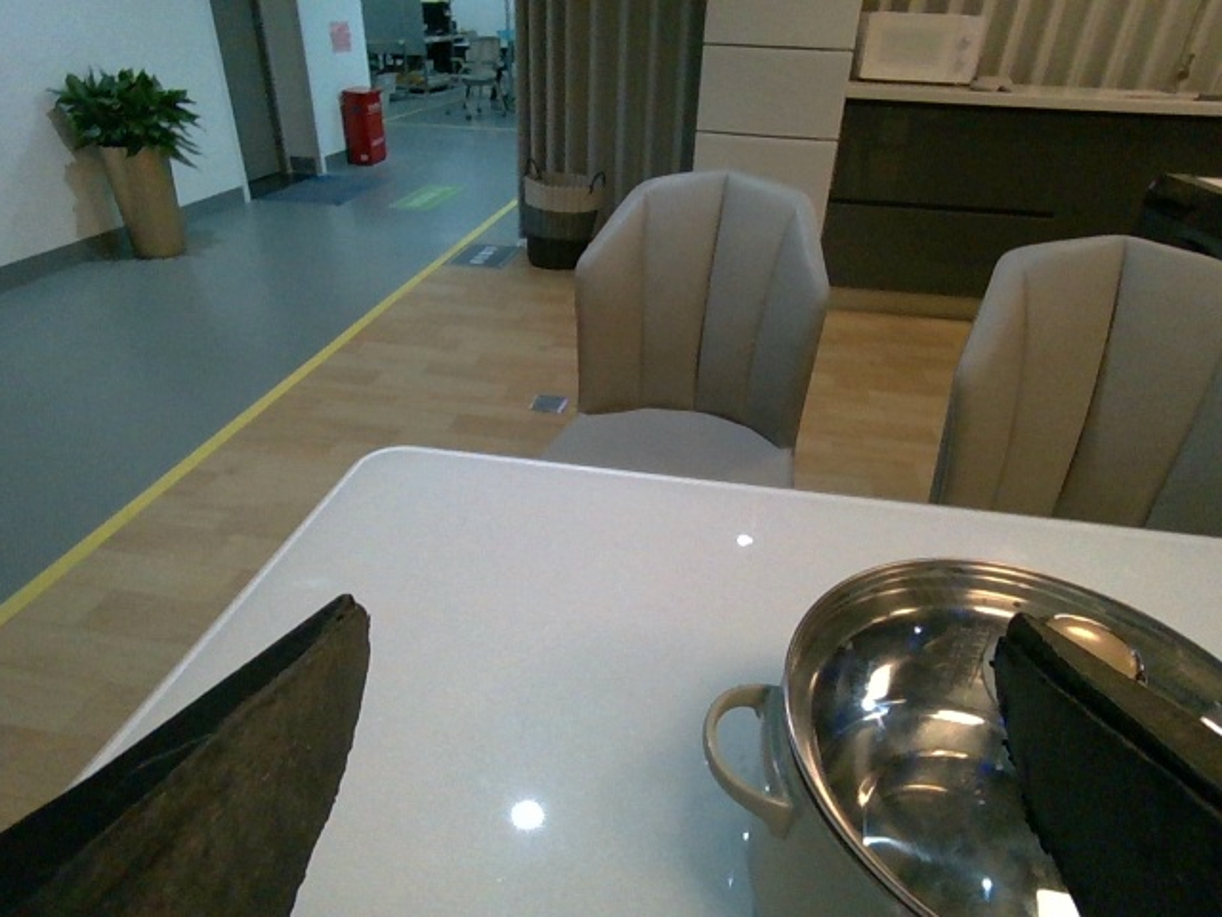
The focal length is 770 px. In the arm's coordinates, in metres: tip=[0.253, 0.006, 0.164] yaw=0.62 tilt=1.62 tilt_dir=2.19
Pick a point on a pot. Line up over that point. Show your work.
Pot: at (764, 757)
Where the gripper would land: below the picture
Gap right in the picture ≈ 0.073 m
Gap up in the picture ≈ 0.181 m
Picture right, in the arm's axes = (cos(yaw), sin(yaw)) = (cos(0.62), sin(0.62)) = (0.814, 0.581)
Picture up, in the arm's axes = (-sin(yaw), cos(yaw)) = (-0.581, 0.814)
Move = gap right × picture right + gap up × picture up = 0.073 × (0.814, 0.581) + 0.181 × (-0.581, 0.814) = (-0.046, 0.190) m
New position = tip + move = (0.253, 0.006) + (-0.046, 0.190) = (0.207, 0.196) m
Distance to move = √((-0.046)² + 0.190²) = 0.195 m
Lined up before the move (within 0.02 m)? 0.195 ≥ 0.02, so no
